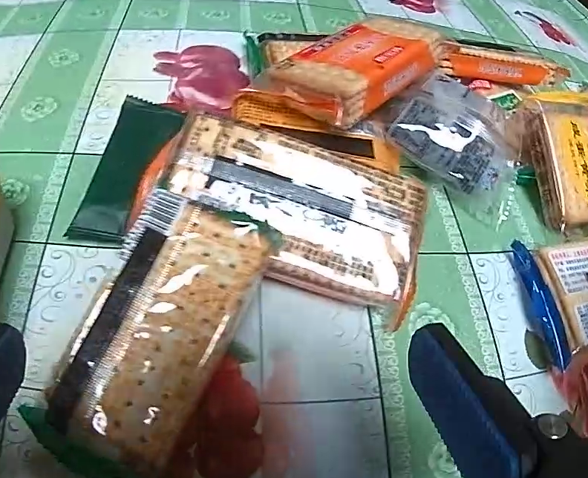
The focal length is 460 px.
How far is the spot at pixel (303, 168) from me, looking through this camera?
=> Approx. 0.180 metres.
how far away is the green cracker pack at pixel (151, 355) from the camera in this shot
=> Approx. 0.133 metres.
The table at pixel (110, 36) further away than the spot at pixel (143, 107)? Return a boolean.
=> True
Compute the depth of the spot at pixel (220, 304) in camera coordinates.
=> Approx. 0.142 metres.
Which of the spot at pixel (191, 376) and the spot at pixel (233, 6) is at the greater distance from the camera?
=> The spot at pixel (233, 6).
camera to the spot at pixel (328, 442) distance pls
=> Approx. 0.153 metres.
